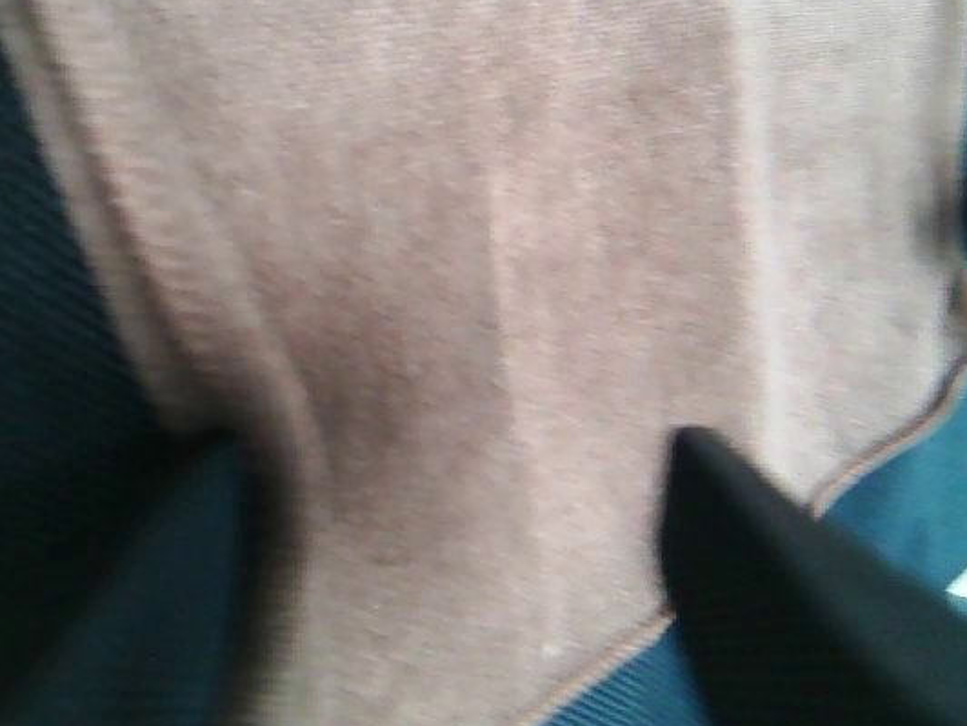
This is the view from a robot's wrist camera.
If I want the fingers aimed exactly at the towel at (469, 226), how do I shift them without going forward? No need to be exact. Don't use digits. Right by four millimetres, up by twenty-seven millimetres
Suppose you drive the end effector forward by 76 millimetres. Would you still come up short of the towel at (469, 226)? No
